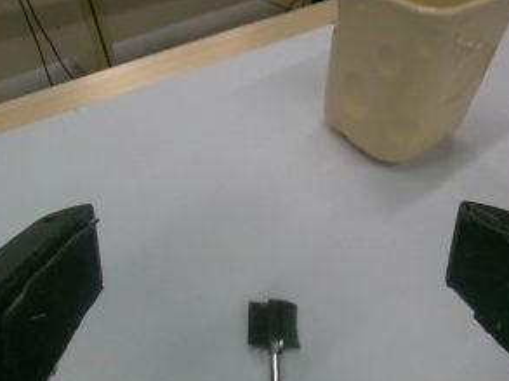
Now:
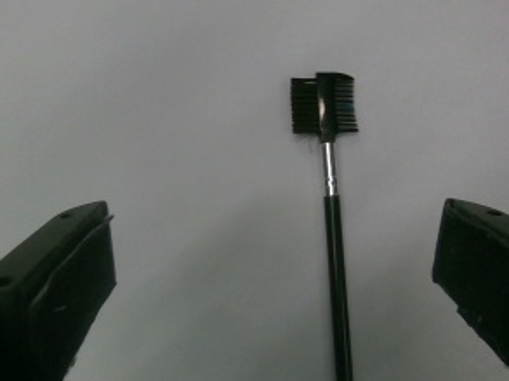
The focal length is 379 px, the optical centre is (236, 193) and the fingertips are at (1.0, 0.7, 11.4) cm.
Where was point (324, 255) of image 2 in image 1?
out of view
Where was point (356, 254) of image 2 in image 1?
out of view
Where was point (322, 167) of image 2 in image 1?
[270, 376]
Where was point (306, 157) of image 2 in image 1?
[257, 366]
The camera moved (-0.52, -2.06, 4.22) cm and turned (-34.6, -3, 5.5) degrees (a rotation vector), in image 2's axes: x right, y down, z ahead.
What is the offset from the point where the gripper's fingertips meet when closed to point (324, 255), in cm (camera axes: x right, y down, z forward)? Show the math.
Match in image 1: out of view, so can't triangulate
Depth by eye ≈ 14.1 cm
Right of the camera = (x - centre x) · depth / focal length = (324 - 236) · 14.1 / 379 = 3.3 cm
Down from the camera = (y - centre y) · depth / focal length = (255 - 193) · 14.1 / 379 = 2.3 cm
Offset = (right, down, depth) - fingertips = (3.3, 2.3, 14.1) - (1.0, 0.7, 11.4) = (2.3, 1.6, 2.7) cm
Between the fingers? no
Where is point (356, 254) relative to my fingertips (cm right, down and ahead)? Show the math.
Match in image 1: out of view, so can't triangulate
Depth by eye ≈ 14.0 cm
Right of the camera = (x - centre x) · depth / focal length = (356 - 236) · 14.0 / 379 = 4.4 cm
Down from the camera = (y - centre y) · depth / focal length = (254 - 193) · 14.0 / 379 = 2.3 cm
Offset = (right, down, depth) - fingertips = (4.4, 2.3, 14.0) - (1.0, 0.7, 11.4) = (3.4, 1.6, 2.6) cm
Between the fingers? no
